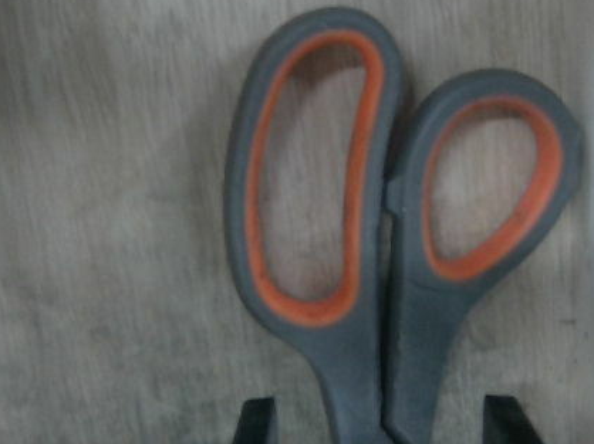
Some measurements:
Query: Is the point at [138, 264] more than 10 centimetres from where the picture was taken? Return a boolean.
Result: true
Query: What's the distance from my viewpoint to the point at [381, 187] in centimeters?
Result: 14.4
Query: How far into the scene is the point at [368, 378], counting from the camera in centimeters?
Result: 15.2
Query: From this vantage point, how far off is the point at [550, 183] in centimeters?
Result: 14.3
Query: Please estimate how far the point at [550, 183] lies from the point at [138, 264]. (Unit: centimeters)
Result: 9.4
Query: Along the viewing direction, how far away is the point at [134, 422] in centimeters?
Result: 16.1
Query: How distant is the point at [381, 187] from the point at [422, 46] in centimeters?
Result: 3.3
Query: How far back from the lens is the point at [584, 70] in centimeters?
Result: 14.2
